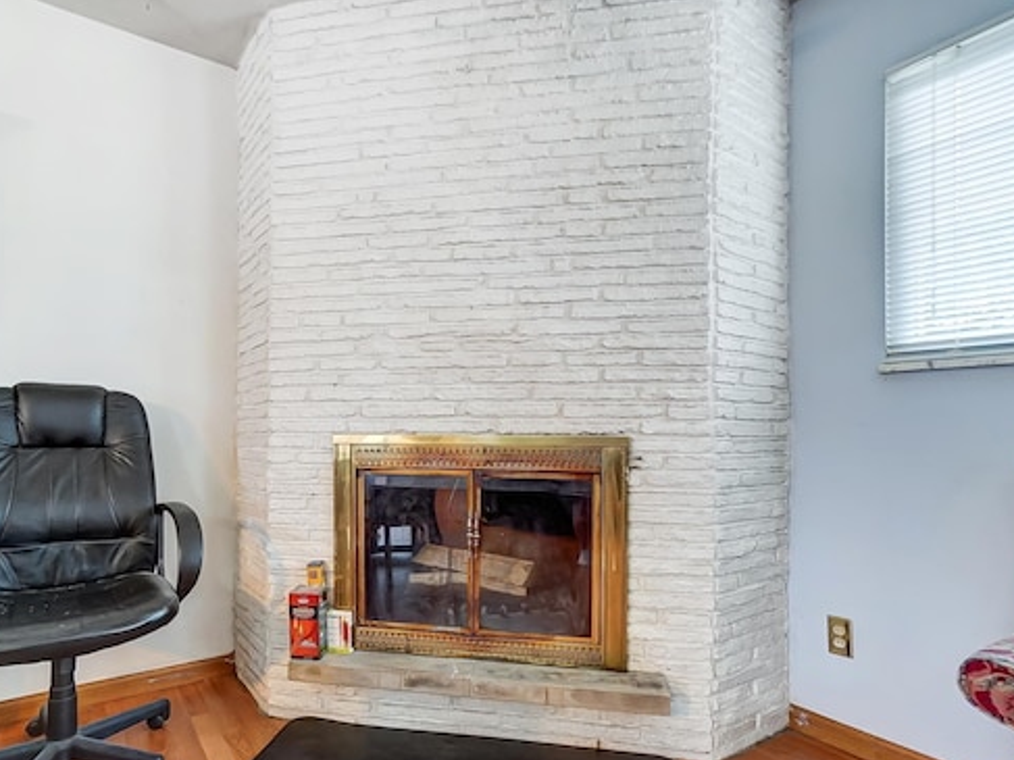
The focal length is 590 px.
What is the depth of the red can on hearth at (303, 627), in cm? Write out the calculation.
Opposite edges: (305, 585), (305, 659)
True size ≈ 24.0 cm
Apparent size = 659 − 585 = 74 px
Depth = focal length × true size / apparent size = 590 × 24.0 / 74 = 191.4 cm
